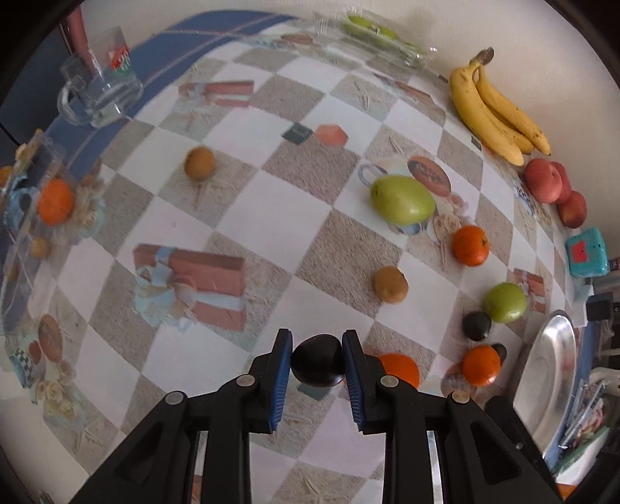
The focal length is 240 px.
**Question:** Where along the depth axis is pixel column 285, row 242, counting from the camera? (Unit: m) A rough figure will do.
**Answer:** Approx. 0.17 m.

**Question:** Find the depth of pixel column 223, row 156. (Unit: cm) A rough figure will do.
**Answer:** Approx. 17 cm.

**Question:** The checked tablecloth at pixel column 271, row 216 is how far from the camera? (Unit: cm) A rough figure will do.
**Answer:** Approx. 17 cm.

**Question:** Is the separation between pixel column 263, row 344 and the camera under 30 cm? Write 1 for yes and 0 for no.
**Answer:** 1

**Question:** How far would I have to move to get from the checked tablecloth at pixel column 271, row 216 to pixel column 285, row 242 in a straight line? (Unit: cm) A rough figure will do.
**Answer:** Approx. 2 cm.

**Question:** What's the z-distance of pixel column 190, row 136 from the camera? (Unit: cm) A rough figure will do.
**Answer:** Approx. 17 cm.

